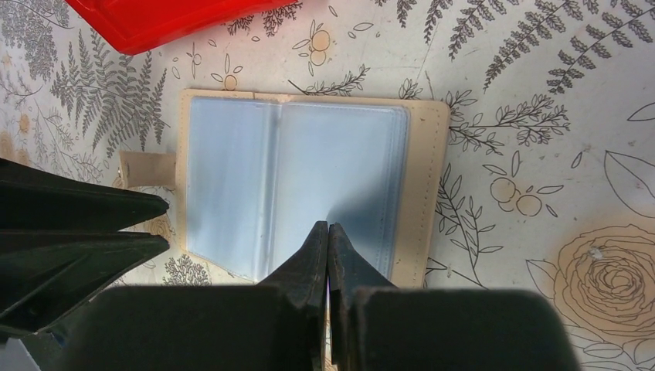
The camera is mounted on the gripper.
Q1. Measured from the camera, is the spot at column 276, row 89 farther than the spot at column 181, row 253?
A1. no

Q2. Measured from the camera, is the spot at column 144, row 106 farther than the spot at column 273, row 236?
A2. yes

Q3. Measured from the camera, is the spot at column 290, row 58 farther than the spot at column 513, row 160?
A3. yes

